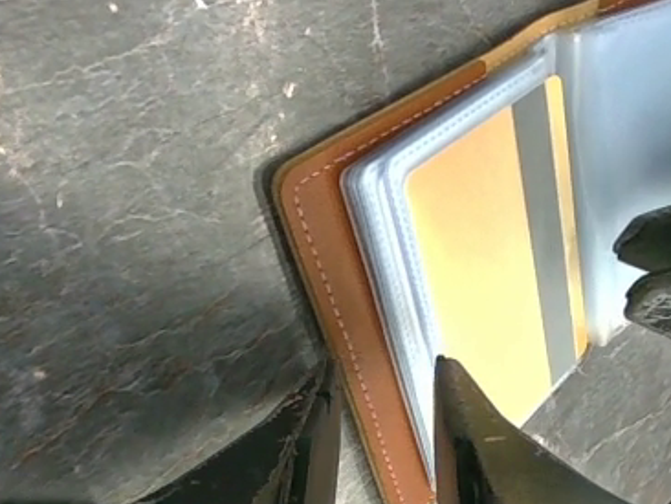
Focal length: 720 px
The horizontal offset in the image from the tool tip to the tan credit card is 24 mm right.
The tan credit card has a depth from the camera of 160 mm.
